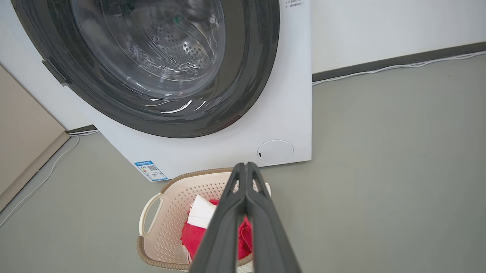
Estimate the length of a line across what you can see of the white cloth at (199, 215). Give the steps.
True size ≈ 6.4 cm
Opposite edges: (195, 225), (206, 200)
Apparent size = √((206 − 195)² + (225 − 200)²) = 27 px
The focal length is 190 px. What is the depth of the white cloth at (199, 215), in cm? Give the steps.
Distance = focal length × true size ÷ apparent size = 190 × 6.4 ÷ 27 = 45.0 cm
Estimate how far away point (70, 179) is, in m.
0.924
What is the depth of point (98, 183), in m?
0.839
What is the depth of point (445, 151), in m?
0.497
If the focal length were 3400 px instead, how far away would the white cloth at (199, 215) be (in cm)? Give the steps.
Distance = focal length × true size ÷ apparent size = 3400 × 6.4 ÷ 27 = 805.9 cm
